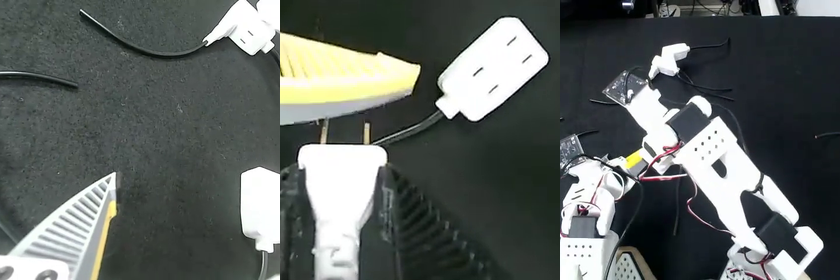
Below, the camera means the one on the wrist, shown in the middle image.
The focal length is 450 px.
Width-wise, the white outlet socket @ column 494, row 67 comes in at three centimetres.
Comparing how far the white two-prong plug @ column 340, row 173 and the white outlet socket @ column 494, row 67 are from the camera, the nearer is the white two-prong plug.
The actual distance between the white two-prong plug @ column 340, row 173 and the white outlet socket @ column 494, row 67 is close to twelve centimetres.
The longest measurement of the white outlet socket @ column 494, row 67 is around six centimetres.
